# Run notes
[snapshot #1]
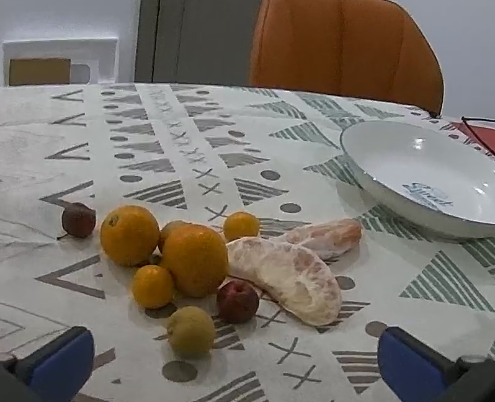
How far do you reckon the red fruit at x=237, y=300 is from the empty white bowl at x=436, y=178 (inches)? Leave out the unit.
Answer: 12.1
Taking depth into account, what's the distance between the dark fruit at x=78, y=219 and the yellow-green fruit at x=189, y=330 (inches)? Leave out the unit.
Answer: 4.9
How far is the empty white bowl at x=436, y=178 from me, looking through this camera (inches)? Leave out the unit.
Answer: 18.4
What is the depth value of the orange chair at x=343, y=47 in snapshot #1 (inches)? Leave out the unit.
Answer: 37.0
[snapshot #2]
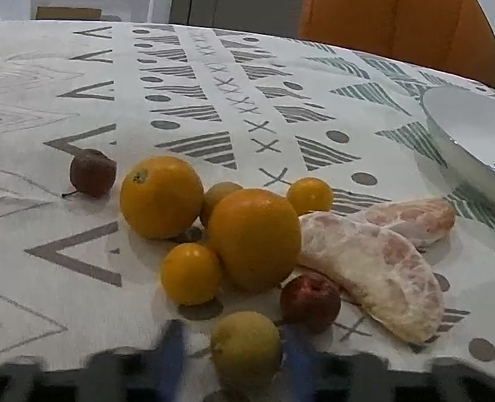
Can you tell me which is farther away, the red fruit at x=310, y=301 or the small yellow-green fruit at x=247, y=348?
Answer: red fruit
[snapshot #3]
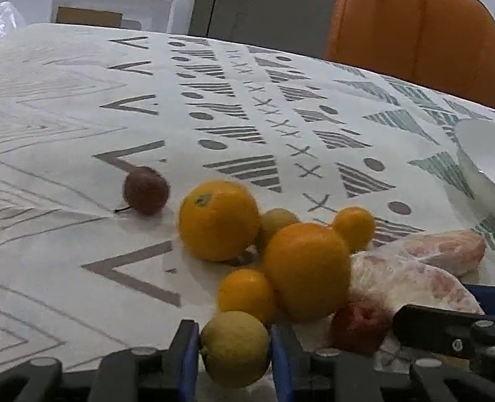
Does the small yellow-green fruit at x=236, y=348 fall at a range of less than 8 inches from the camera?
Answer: yep
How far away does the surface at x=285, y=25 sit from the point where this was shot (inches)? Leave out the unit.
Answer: 66.0
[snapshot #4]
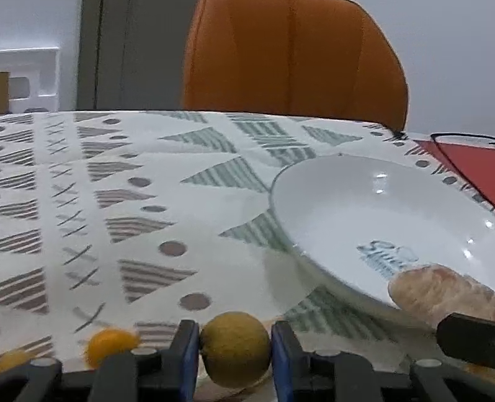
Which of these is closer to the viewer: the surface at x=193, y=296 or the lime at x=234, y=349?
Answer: lime at x=234, y=349
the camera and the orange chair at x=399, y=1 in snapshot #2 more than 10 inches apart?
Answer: yep
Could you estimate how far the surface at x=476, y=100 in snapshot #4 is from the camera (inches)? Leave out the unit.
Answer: 41.4
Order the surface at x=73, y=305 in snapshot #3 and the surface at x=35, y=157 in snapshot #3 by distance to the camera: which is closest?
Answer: surface at x=73, y=305 in snapshot #3
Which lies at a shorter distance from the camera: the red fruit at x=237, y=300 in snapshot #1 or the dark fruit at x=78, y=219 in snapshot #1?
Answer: red fruit
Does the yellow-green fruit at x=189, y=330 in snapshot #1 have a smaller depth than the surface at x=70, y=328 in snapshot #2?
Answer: nope
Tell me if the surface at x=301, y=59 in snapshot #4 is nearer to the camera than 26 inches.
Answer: nope
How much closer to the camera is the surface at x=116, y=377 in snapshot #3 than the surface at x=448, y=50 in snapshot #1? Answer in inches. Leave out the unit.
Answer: 48.8
